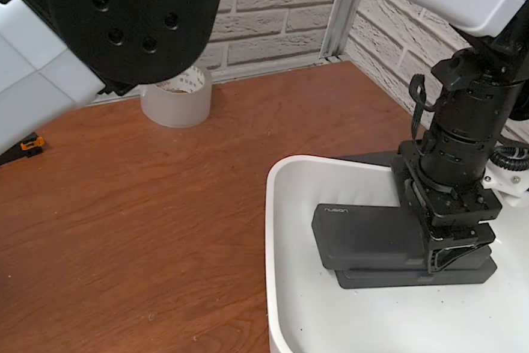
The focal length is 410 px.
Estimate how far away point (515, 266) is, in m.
0.514
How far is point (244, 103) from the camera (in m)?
0.628
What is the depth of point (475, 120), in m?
0.314
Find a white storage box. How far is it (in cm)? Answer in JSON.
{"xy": [517, 335], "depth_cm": 45.2}
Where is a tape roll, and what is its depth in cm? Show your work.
Pixel: (177, 100)
Endpoints: (146, 115), (212, 88)
Span in the image = √((212 - 146)² + (115 - 88)²) = 71 px
True span ≈ 9.6 cm
Distance = focal length · true span / span in the image = 410 · 9.6 / 71 = 55.4 cm
